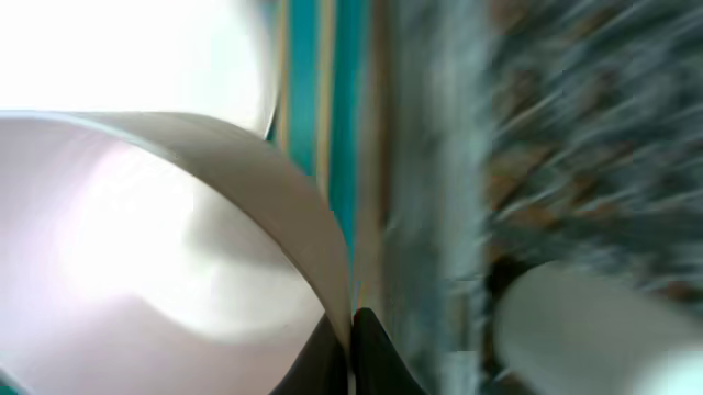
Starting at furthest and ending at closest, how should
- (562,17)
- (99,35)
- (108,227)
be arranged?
(562,17) → (99,35) → (108,227)

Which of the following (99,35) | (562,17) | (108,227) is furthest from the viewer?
(562,17)

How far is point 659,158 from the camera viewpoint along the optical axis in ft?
0.771

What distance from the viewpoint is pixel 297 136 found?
216 mm

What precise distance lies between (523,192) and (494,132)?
0.145ft

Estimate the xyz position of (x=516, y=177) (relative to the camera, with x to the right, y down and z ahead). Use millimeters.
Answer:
(110, -12, 232)

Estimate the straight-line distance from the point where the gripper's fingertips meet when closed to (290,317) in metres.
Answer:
0.056

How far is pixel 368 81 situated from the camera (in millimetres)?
219

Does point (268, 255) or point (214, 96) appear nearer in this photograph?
point (268, 255)

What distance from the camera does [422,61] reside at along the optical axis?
0.221 metres

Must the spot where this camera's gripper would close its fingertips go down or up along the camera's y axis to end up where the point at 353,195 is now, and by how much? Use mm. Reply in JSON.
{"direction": "up", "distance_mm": 35}

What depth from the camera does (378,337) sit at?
7.4 centimetres

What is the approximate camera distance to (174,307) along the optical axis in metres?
0.145

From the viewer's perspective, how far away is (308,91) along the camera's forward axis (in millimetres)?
215

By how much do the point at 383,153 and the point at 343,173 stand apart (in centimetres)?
2.9

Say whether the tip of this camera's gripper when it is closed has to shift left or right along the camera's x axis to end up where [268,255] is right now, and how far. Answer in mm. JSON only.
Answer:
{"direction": "left", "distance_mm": 31}

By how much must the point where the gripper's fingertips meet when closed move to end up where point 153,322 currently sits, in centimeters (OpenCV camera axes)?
(-7.7, 1.5, 4.5)

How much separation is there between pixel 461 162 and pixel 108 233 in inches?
7.54

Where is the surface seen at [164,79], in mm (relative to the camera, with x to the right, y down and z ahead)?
(-109, -69, 209)

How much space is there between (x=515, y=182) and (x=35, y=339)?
0.814 feet

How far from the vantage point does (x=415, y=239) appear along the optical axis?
0.748ft

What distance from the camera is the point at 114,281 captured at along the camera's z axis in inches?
5.32

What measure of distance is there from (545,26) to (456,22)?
0.195 feet

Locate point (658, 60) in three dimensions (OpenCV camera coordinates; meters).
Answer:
(0.204, -0.089, 0.232)

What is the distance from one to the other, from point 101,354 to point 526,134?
0.249 metres

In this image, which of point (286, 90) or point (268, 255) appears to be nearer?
point (268, 255)
